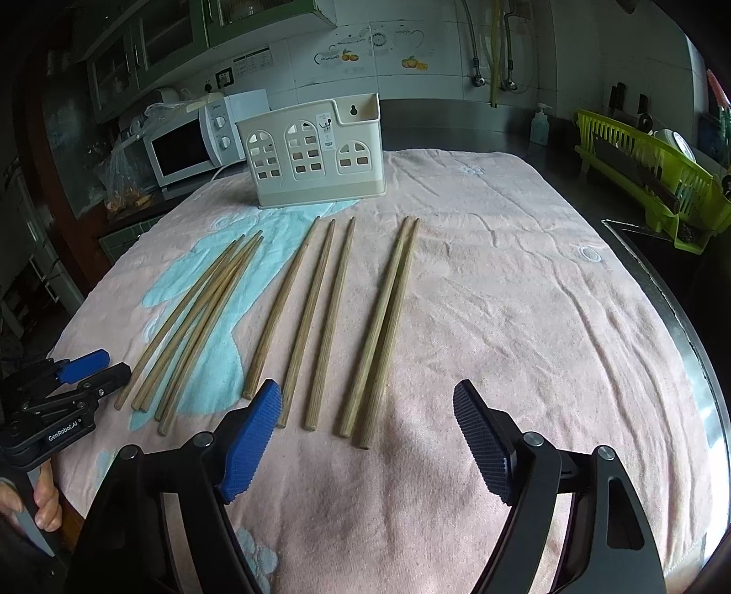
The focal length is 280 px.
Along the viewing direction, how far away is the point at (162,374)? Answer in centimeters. 18.8 cm.
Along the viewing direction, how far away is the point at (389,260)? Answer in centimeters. 25.4 cm.
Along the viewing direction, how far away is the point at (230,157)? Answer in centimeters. 75.2 cm.
